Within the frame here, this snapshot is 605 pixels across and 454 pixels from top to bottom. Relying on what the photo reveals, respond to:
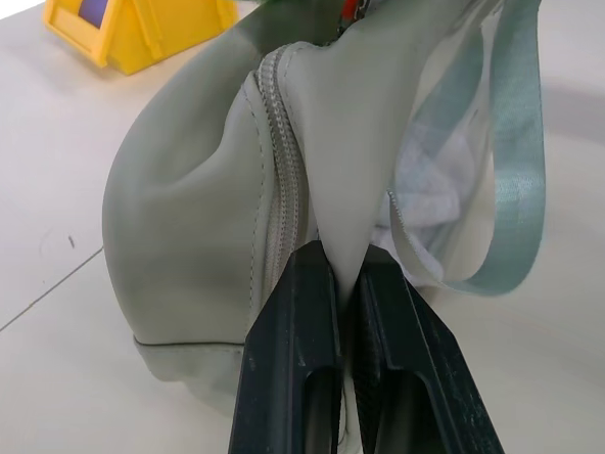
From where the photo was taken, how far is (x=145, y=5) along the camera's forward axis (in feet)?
1.166

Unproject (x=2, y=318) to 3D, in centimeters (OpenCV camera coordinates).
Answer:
(-16.8, 5.1, 22.1)

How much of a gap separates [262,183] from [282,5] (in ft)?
0.199

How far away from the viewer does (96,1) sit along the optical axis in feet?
1.265

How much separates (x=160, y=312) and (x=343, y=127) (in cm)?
7.4

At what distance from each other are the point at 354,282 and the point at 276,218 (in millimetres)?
32

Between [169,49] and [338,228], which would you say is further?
[169,49]

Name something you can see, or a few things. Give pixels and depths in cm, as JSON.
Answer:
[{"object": "zipper", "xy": [280, 163], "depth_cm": 9.5}]

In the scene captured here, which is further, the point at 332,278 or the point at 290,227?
the point at 290,227

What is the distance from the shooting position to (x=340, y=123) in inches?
3.32

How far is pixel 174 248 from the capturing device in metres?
0.107

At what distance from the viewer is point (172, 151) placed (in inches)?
4.17

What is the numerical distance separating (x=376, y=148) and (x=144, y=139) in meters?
0.064

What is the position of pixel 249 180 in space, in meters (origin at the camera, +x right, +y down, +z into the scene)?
(-0.013, -0.011, 0.099)

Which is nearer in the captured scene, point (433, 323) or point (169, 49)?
point (433, 323)

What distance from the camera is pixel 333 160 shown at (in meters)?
0.083

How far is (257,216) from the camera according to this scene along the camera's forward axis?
10.2cm

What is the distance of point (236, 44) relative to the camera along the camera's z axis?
0.376 feet
